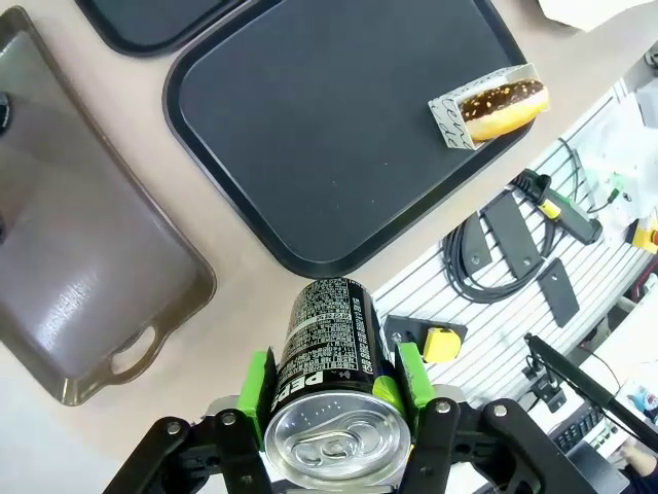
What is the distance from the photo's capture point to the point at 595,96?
0.369 m

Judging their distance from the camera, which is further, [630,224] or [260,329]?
[630,224]

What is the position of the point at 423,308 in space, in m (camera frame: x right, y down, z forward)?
(0.154, 0.092, 0.590)

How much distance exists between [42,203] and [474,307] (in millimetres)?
644

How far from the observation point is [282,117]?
32.4cm

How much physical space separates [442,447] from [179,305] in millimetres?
321

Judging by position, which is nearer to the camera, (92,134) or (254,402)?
(254,402)

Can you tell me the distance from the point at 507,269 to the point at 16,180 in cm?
71.1

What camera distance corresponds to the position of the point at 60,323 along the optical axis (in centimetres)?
34.4

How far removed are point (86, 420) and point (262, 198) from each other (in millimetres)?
385

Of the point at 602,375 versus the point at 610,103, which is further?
the point at 602,375

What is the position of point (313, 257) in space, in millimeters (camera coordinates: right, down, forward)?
(-15, 6, 371)

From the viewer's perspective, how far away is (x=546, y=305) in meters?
0.646

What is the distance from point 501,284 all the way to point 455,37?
16.81 inches

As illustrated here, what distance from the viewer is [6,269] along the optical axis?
0.313 metres

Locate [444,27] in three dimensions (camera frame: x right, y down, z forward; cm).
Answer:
(11.8, -22.8, 31.9)

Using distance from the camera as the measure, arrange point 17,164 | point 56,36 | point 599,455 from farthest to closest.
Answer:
point 599,455 → point 17,164 → point 56,36

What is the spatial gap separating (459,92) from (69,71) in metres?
0.381

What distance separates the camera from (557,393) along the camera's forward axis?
653 mm

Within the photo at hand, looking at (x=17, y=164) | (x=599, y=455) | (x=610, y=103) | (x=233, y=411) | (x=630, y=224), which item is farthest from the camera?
(x=599, y=455)

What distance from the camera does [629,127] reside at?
0.499 meters

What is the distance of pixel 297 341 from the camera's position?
15.1 centimetres

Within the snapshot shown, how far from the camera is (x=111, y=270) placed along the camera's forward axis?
13.33 inches
